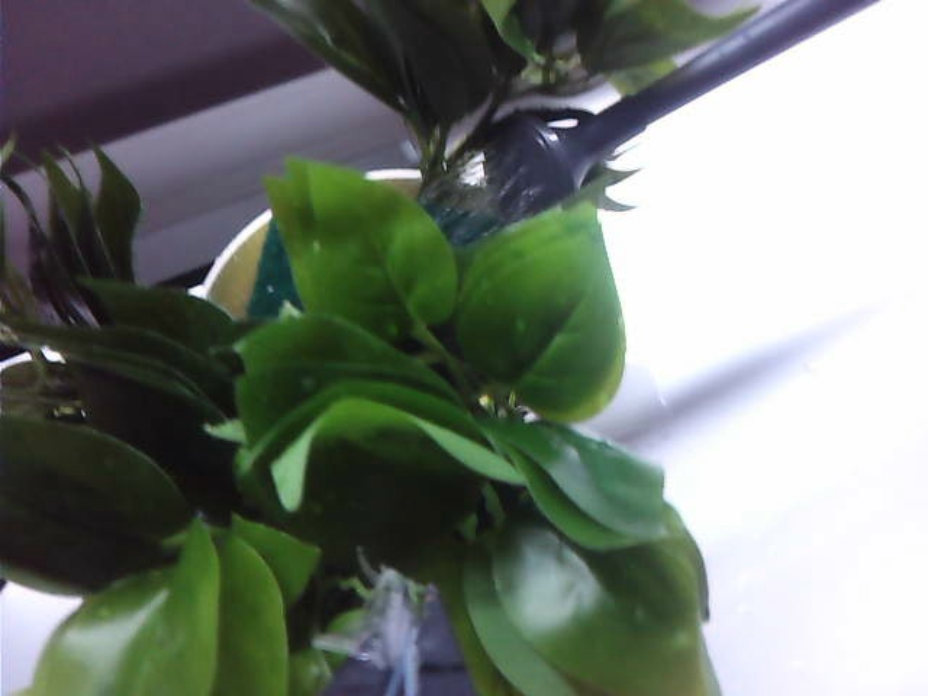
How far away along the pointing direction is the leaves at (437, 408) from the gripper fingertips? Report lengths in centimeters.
About 5.2 cm
